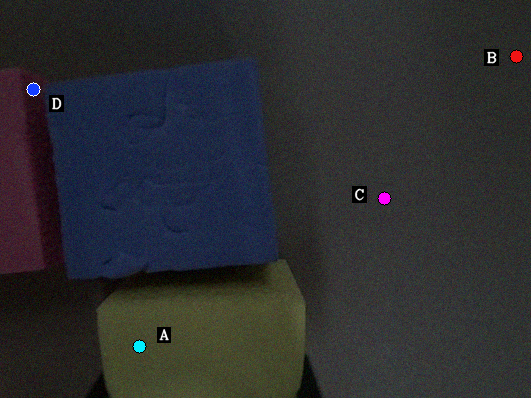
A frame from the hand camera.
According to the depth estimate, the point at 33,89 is 13 cm from the camera.
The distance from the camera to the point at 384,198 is 19 cm.
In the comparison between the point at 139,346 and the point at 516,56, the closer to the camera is the point at 139,346.
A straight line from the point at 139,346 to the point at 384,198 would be 11 cm long.
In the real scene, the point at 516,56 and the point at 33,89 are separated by 18 cm, point to point.
